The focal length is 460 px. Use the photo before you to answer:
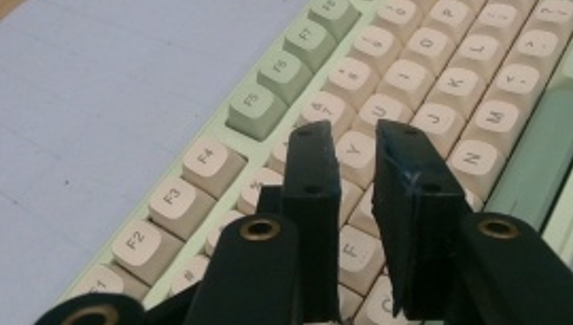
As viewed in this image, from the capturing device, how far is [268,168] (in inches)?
6.54

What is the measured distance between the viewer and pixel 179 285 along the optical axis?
146mm

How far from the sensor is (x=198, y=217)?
0.539 ft

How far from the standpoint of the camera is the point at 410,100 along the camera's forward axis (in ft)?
0.558

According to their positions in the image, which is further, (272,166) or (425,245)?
(272,166)

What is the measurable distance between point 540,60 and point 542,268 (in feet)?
0.408

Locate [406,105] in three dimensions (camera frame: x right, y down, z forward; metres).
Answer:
(0.045, -0.021, 0.170)

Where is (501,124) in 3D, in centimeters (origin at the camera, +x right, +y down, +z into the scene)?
(7.3, -1.3, 15.2)

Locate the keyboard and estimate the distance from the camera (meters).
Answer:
(516,54), 0.168 meters

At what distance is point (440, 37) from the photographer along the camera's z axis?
18.1 centimetres

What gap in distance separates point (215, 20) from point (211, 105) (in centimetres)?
6.8

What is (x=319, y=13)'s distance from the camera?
0.649ft

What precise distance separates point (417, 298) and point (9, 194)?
0.233 metres

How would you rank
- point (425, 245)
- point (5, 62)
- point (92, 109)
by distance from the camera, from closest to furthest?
1. point (425, 245)
2. point (92, 109)
3. point (5, 62)

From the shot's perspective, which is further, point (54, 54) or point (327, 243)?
point (54, 54)

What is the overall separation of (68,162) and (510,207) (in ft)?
0.703

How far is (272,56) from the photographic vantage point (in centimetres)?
19.0

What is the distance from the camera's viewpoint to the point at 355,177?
0.157 m
